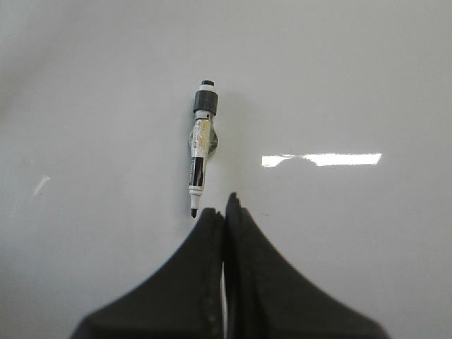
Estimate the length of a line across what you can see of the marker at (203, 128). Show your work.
True size ~ 11.3 cm
Endpoints: (203, 191), (204, 80)
Apparent size = sqrt((204 - 203)**2 + (191 - 80)**2) = 111 px
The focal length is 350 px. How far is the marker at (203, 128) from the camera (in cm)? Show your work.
Depth = focal length * true size / apparent size = 350 * 11.3 / 111 = 35.6 cm
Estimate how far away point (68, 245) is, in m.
0.36
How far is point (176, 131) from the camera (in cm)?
37.2
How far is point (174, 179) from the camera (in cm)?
36.5
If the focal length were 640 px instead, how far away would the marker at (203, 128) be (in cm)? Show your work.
Depth = focal length * true size / apparent size = 640 * 11.3 / 111 = 65.2 cm
